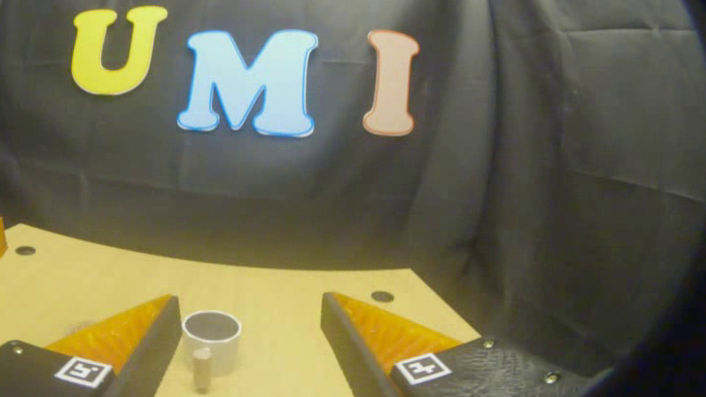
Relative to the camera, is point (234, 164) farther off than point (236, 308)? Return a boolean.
True
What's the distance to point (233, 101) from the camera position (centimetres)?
68.2
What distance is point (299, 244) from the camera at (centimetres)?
78.6
